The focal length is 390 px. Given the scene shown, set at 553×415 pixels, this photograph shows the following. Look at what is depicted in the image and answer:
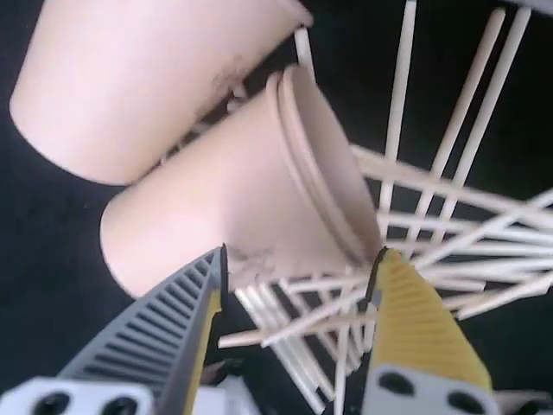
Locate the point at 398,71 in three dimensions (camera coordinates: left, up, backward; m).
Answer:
(-0.058, 0.058, -0.174)

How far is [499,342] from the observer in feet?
0.79

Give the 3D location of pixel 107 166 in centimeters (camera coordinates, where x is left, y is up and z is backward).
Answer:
(5.5, 1.2, -13.7)

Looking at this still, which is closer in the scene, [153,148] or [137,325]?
[137,325]

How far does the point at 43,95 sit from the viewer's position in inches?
4.92

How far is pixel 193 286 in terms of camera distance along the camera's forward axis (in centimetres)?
10.6

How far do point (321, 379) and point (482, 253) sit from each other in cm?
12.4

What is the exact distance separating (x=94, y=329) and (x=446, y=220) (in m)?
0.21

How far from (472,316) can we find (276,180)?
185 mm

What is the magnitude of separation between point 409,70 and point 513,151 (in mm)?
69

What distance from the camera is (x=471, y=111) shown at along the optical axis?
0.600ft

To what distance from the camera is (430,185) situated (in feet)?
0.64

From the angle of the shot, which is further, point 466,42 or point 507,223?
point 507,223

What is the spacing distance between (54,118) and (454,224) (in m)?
0.19

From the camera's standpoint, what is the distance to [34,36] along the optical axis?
12.4 centimetres

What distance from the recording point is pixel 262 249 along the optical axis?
127 mm

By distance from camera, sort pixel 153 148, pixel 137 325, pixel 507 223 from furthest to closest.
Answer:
pixel 507 223 > pixel 153 148 > pixel 137 325

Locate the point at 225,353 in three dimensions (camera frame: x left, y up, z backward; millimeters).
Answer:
(25, -93, -242)

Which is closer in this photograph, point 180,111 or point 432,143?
point 180,111

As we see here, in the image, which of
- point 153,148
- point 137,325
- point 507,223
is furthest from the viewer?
point 507,223

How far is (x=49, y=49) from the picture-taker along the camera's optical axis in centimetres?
12.0

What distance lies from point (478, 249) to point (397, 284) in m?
0.13

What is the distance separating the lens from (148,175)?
152 millimetres
